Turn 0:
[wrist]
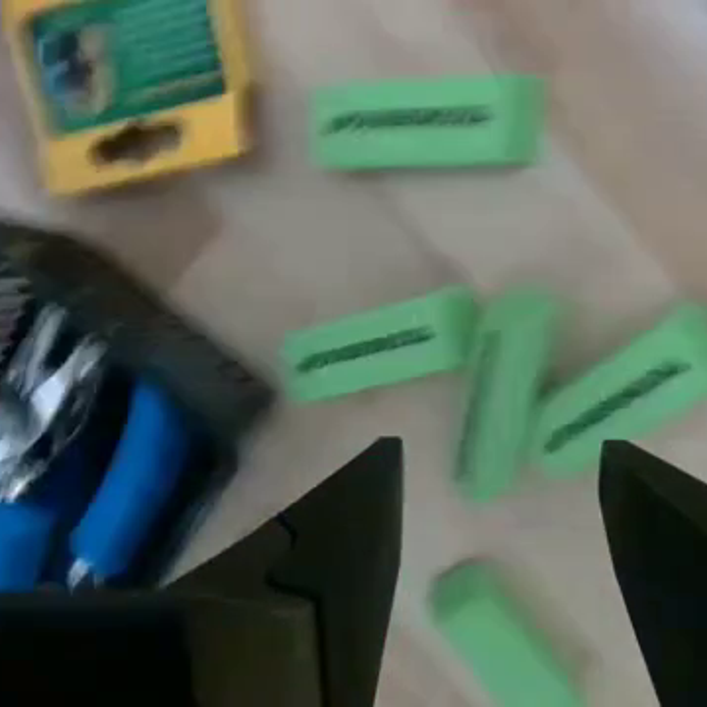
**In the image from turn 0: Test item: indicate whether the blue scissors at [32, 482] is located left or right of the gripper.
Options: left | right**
left

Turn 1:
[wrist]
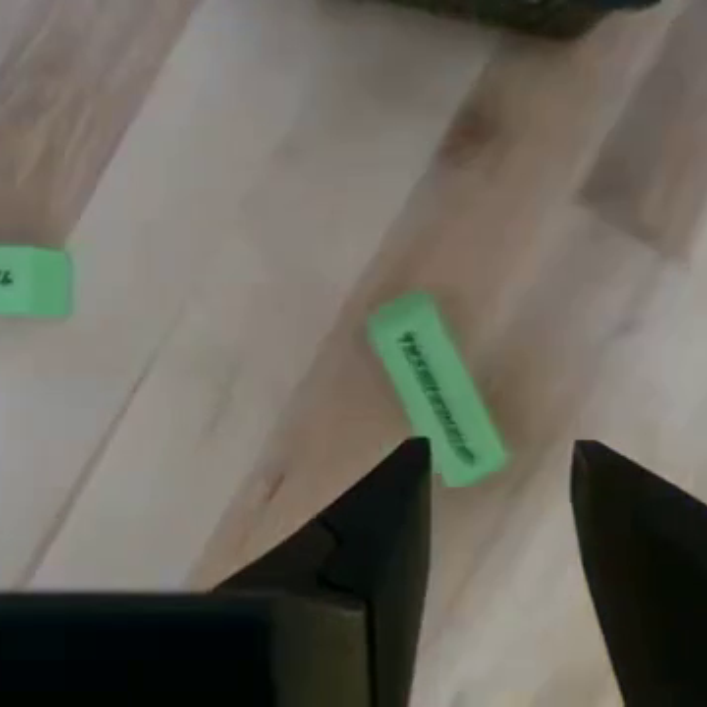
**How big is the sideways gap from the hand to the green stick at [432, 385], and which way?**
1.3 cm left

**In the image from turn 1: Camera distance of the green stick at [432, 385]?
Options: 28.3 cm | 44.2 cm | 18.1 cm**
18.1 cm

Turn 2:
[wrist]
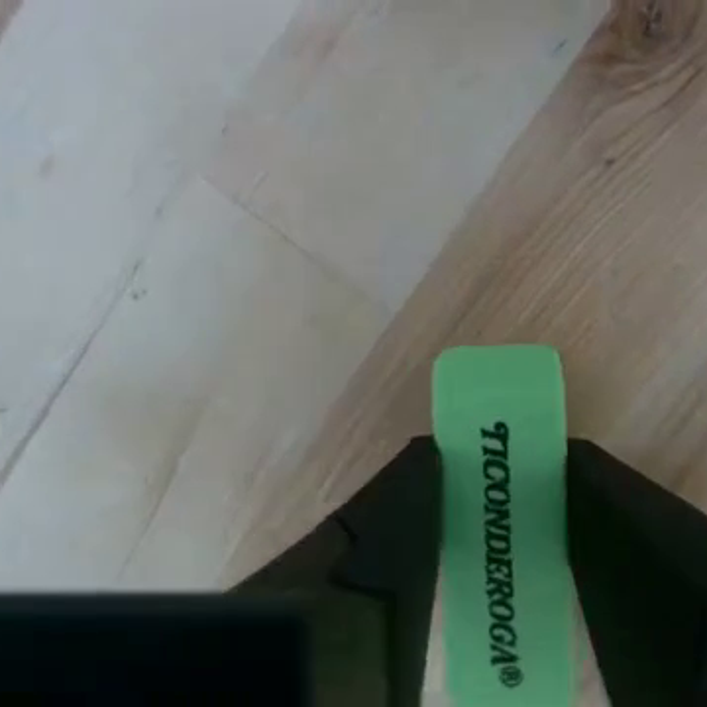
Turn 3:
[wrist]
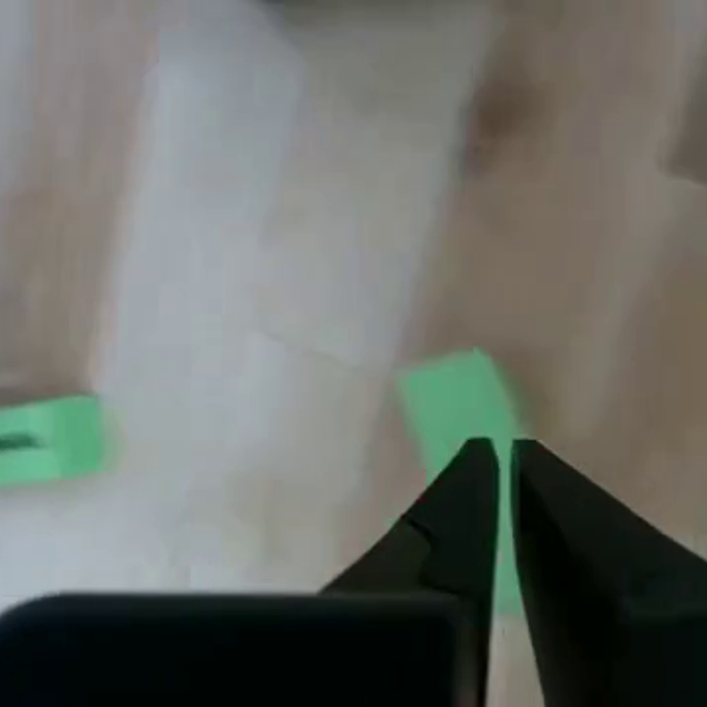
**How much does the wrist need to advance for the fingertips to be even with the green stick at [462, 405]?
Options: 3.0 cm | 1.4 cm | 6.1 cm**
3.0 cm

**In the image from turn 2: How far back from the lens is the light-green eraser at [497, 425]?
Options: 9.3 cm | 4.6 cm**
9.3 cm

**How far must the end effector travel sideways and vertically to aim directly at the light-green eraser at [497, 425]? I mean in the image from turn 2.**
0.2 cm left, 1.3 cm up

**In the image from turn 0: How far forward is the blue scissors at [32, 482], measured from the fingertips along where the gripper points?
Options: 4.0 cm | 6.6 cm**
6.6 cm

